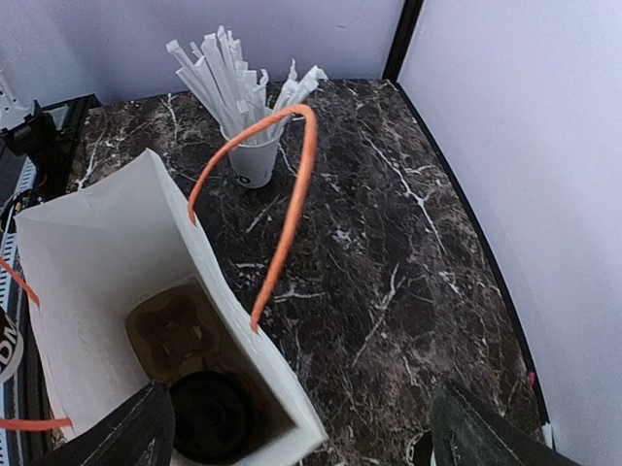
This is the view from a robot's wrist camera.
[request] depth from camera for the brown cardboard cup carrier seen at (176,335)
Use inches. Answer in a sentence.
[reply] The brown cardboard cup carrier seen at (176,335) has a depth from the camera of 14.8 in.
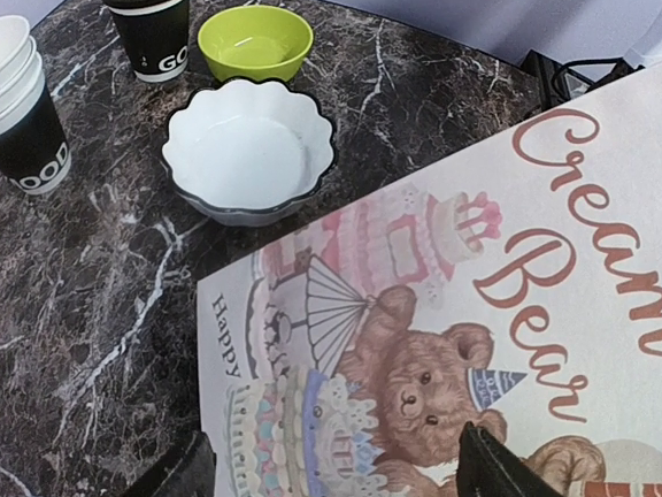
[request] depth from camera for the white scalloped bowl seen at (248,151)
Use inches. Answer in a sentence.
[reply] The white scalloped bowl seen at (248,151) has a depth from the camera of 12.9 in.
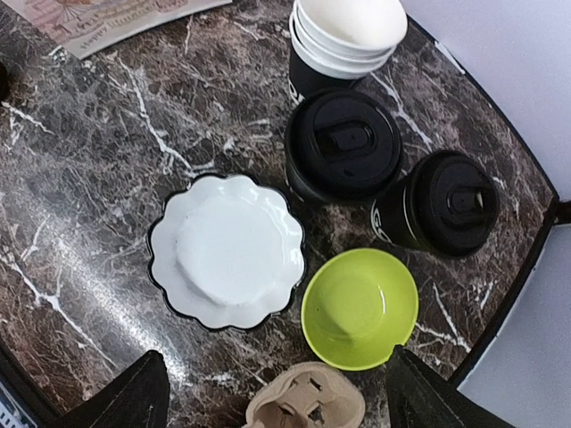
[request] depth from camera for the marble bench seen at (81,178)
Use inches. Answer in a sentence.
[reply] The marble bench seen at (81,178) has a depth from the camera of 11.4 in.
